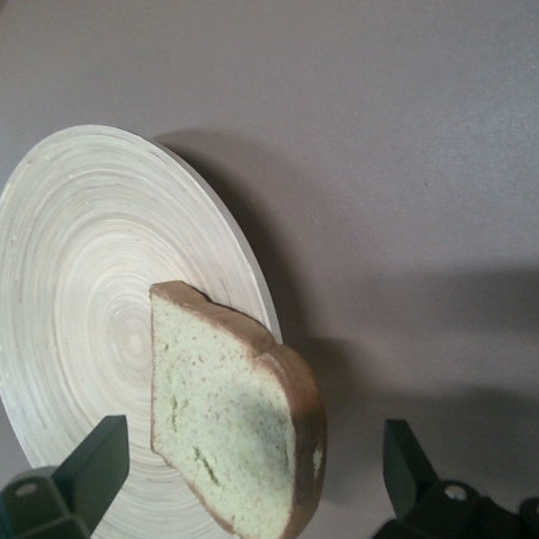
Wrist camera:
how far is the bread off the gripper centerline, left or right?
0.013 m to the left
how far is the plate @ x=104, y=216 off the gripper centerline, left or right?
0.120 m to the left
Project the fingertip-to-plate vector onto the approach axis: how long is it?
0.158 m
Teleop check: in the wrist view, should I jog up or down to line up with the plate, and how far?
0.082 m up
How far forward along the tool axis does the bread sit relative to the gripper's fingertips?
0.047 m
